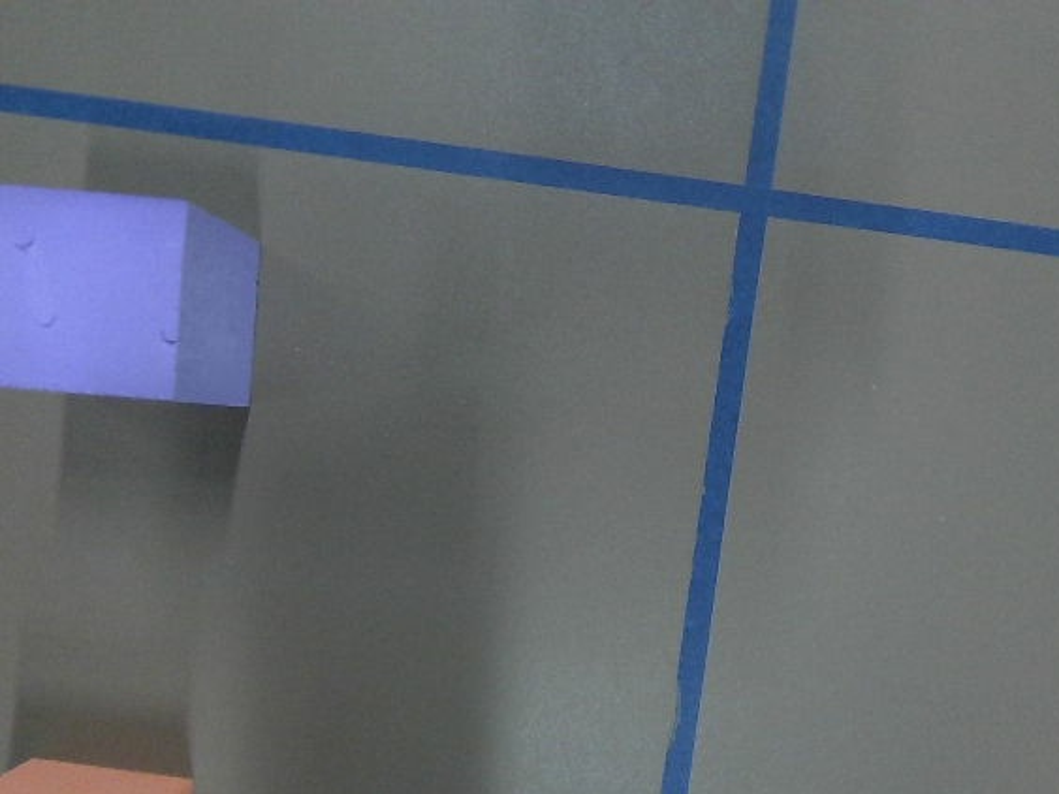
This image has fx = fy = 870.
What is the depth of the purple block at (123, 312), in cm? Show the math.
Actual size ≈ 5.9 cm
Edge pixels: (117, 394), (133, 195)
Size in the image = sqrt((133 - 117)^2 + (394 - 195)^2) = 200 px
Depth = focal length * actual size / size in the image = 870 * 5.9 / 200 = 25.7 cm
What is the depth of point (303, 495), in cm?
32.1
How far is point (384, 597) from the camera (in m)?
0.323
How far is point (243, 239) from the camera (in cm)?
30.2
